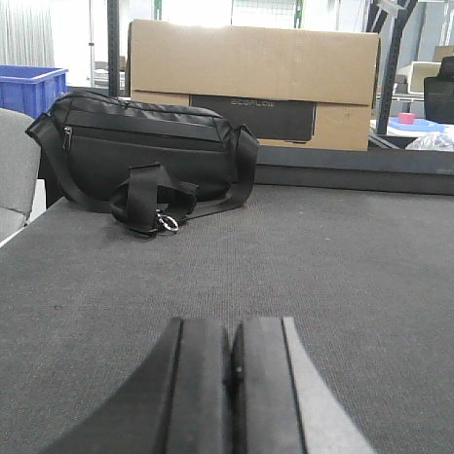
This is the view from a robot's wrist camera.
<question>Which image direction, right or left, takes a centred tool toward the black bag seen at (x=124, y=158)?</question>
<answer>Left.</answer>
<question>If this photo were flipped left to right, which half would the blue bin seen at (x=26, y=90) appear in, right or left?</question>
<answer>Right.</answer>
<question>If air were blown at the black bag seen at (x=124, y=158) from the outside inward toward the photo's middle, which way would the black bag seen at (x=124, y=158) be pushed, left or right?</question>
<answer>Right.</answer>
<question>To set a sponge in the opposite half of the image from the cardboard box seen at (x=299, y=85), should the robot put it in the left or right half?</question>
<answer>Left.</answer>
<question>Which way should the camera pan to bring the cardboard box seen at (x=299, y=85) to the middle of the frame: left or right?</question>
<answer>Right.</answer>
